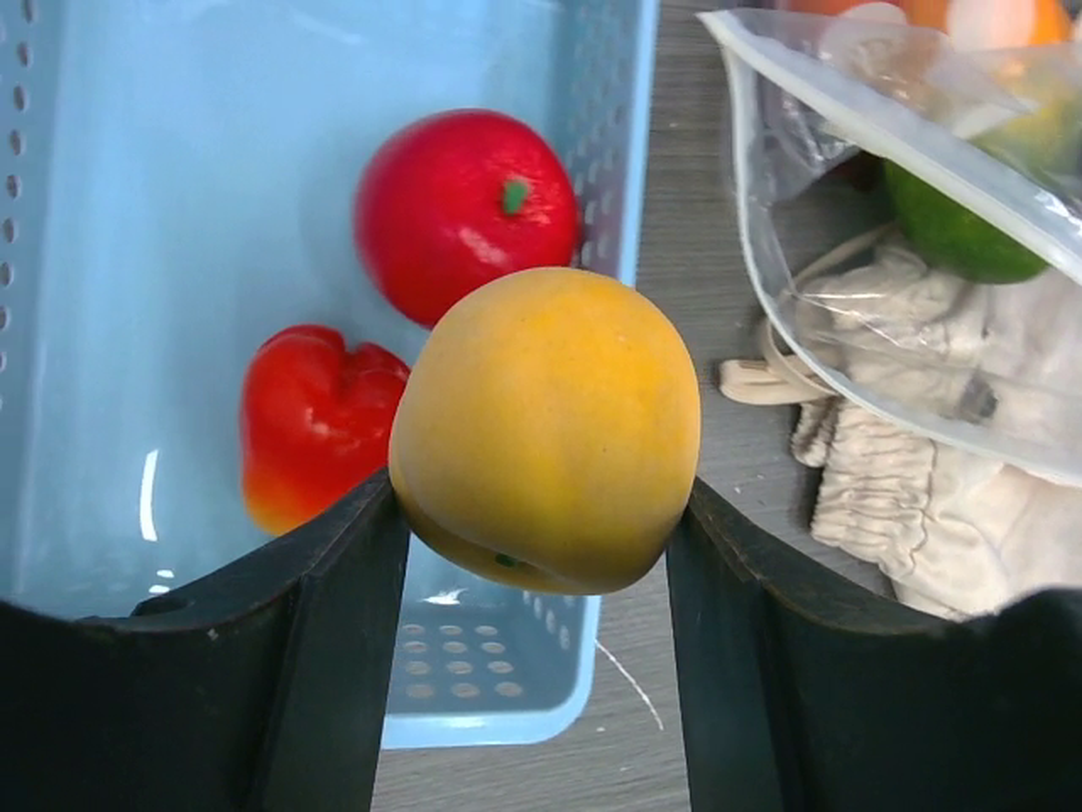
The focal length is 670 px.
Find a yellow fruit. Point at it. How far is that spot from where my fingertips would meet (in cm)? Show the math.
Where the fingertips would meet: pixel (531, 485), depth ≈ 14.9 cm
Yellow fruit: pixel (546, 430), depth ≈ 10.8 cm
Ahead = object depth − fingertip depth = 10.8 − 14.9 = -4.1 cm
Right of the fingertips ≈ 0.3 cm
Down from the fingertips ≈ -1.4 cm
Straight-line distance = √(ahead² + right² + down²) = √((-4.1)² + 0.3² + (-1.4)²) = 4.3 cm
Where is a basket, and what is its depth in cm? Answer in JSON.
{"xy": [190, 139], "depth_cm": 25.3}
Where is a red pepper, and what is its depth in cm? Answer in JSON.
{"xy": [316, 401], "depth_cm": 21.3}
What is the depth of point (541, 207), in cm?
21.5
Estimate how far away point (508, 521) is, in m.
0.11
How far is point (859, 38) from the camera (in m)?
0.24
